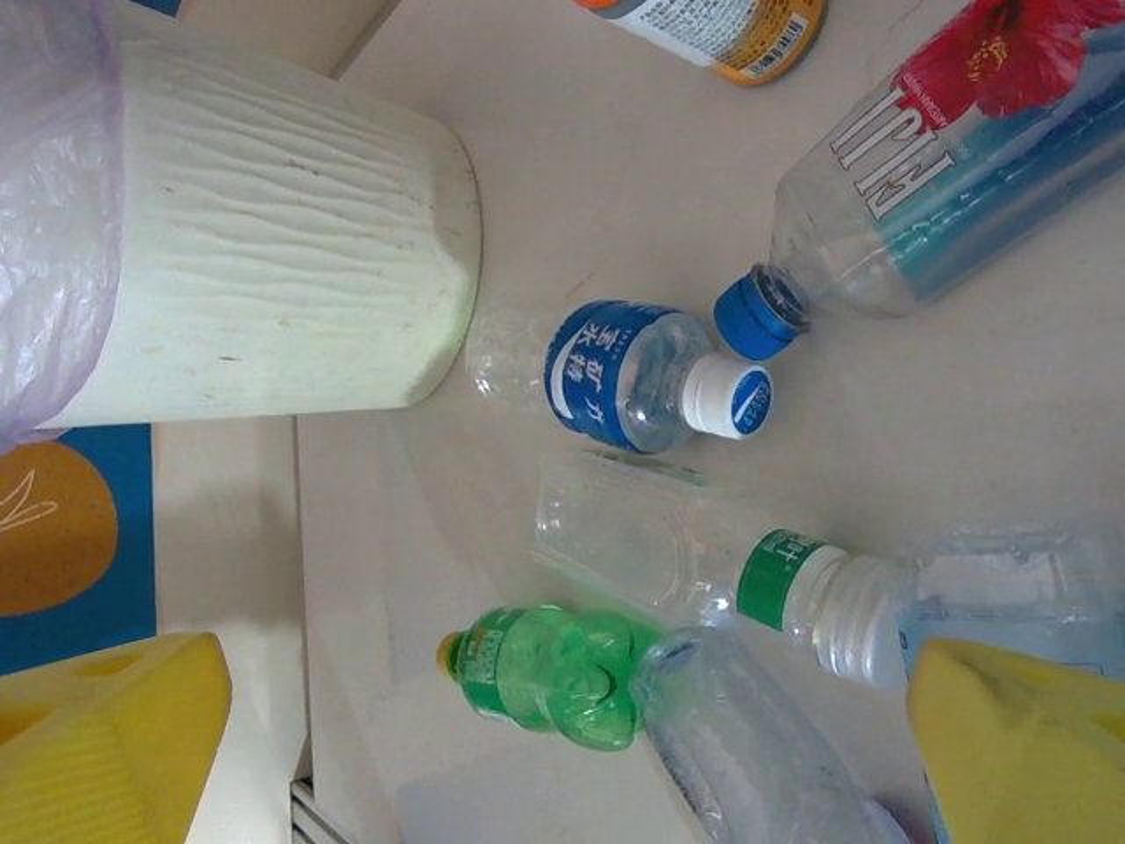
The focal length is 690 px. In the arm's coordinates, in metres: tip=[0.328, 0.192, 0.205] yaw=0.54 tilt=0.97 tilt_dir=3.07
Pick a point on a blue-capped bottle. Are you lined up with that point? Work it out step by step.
Blue-capped bottle: pixel (630, 373)
Going straight down, the gripper lands at: (965, 560)
Error right in the picture ≈ -0.120 m
Error up in the picture ≈ 0.057 m
Picture right, in the arm's axes = (cos(yaw), sin(yaw)) = (cos(0.54), sin(0.54)) = (0.858, 0.514)
Picture up, in the arm's axes = (-sin(yaw), cos(yaw)) = (-0.514, 0.858)
Move = error right × picture right + error up × picture up = -0.120 × (0.858, 0.514) + 0.057 × (-0.514, 0.858) = (-0.132, -0.013) m
Goal = tip + move = (0.328, 0.192) + (-0.132, -0.013) = (0.196, 0.179) m
Length of the move = √((-0.132)² + (-0.013)²) = 0.133 m
Lined up (within 0.02 m)? 0.133 ≥ 0.02, so no
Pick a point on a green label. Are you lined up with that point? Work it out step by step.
Green label: pixel (776, 561)
Going straight down, the gripper lands at: (965, 560)
Error right in the picture ≈ -0.065 m
Error up in the picture ≈ -0.011 m
Picture right, in the arm's axes = (cos(yaw), sin(yaw)) = (cos(0.54), sin(0.54)) = (0.858, 0.514)
Picture up, in the arm's axes = (-sin(yaw), cos(yaw)) = (-0.514, 0.858)
Move = error right × picture right + error up × picture up = -0.065 × (0.858, 0.514) + (-0.011) × (-0.514, 0.858) = (-0.050, -0.043) m
Goal = tip + move = (0.328, 0.192) + (-0.050, -0.043) = (0.278, 0.149) m
Length of the move = √((-0.050)² + (-0.043)²) = 0.066 m
Lined up (within 0.02 m)? 0.066 ≥ 0.02, so no
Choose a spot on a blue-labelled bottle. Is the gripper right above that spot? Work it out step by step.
Blue-labelled bottle: pixel (997, 123)
Going straight down, the gripper lands at: (965, 560)
Error right in the picture ≈ 0.009 m
Error up in the picture ≈ 0.114 m
Picture right, in the arm's axes = (cos(yaw), sin(yaw)) = (cos(0.54), sin(0.54)) = (0.858, 0.514)
Picture up, in the arm's axes = (-sin(yaw), cos(yaw)) = (-0.514, 0.858)
Move = error right × picture right + error up × picture up = 0.009 × (0.858, 0.514) + 0.114 × (-0.514, 0.858) = (-0.051, 0.102) m
Goal = tip + move = (0.328, 0.192) + (-0.051, 0.102) = (0.277, 0.294) m
Length of the move = √((-0.051)² + 0.102²) = 0.114 m
Lined up (within 0.02 m)? 0.114 ≥ 0.02, so no
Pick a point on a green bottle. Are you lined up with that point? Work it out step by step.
Green bottle: pixel (549, 669)
Going straight down, the gripper lands at: (965, 560)
Error right in the picture ≈ -0.177 m
Error up in the picture ≈ -0.076 m
Picture right, in the arm's axes = (cos(yaw), sin(yaw)) = (cos(0.54), sin(0.54)) = (0.858, 0.514)
Picture up, in the arm's axes = (-sin(yaw), cos(yaw)) = (-0.514, 0.858)
Move = error right × picture right + error up × picture up = -0.177 × (0.858, 0.514) + (-0.076) × (-0.514, 0.858) = (-0.113, -0.156) m
Goal = tip + move = (0.328, 0.192) + (-0.113, -0.156) = (0.215, 0.036) m
Length of the move = √((-0.113)² + (-0.156)²) = 0.193 m
Lined up (within 0.02 m)? 0.193 ≥ 0.02, so no
